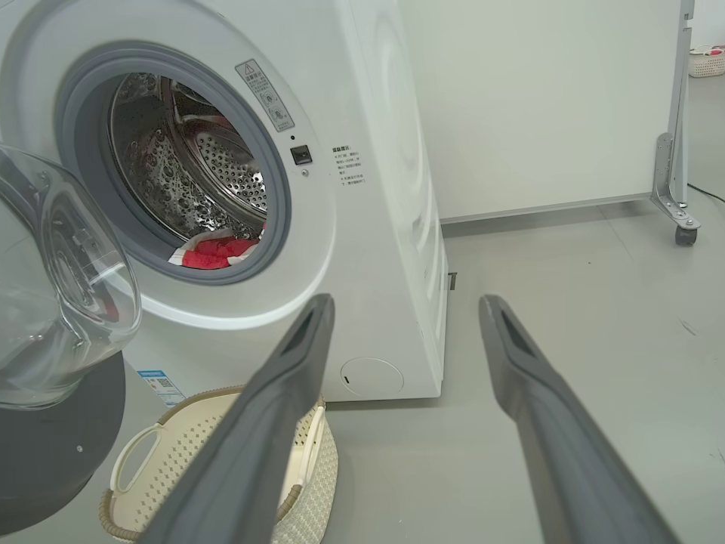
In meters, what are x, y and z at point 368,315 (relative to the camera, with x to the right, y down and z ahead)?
(0.009, 0.060, 0.514)

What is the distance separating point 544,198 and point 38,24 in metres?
0.983

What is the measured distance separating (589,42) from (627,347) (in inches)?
26.05

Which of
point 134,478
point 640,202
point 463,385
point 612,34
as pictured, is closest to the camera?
point 134,478

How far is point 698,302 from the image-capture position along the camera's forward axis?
23.67 inches

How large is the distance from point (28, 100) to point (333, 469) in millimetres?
635

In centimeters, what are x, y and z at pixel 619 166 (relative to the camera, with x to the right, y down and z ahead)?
(63.1, -26.1, 87.0)

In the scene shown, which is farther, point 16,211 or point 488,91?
point 488,91

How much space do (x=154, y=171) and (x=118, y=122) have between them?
0.092 metres

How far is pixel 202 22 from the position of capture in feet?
1.318

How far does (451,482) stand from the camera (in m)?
0.464

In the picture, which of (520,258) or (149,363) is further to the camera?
(520,258)

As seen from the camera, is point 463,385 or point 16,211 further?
point 463,385

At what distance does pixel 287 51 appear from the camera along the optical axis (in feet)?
1.217

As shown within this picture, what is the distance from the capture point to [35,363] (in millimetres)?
328

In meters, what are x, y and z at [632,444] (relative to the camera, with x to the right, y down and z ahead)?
(0.349, 0.223, 0.429)

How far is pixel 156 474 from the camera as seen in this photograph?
0.515 meters

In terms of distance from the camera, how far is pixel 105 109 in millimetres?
570

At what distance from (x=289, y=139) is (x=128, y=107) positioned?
36.6cm

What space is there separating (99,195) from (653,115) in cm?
112.6

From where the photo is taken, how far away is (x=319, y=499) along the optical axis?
43.5cm

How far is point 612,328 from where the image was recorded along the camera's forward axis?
0.610 meters

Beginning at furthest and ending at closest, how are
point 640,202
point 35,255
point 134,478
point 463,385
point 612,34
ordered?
1. point 640,202
2. point 612,34
3. point 463,385
4. point 134,478
5. point 35,255
